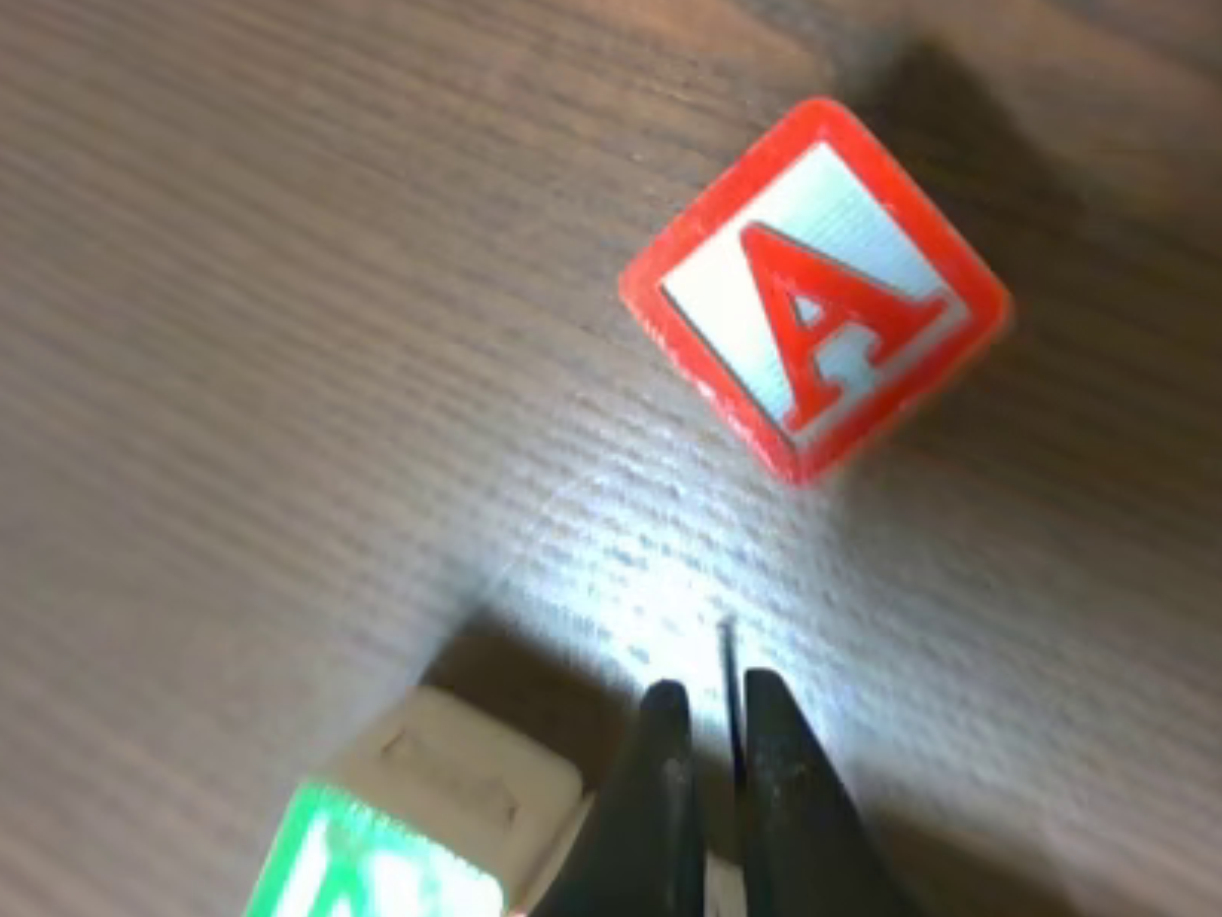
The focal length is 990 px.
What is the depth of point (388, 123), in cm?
14.1
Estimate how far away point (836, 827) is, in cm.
6.7
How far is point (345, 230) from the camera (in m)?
0.144
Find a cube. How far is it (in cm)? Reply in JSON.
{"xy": [815, 297], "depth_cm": 10.1}
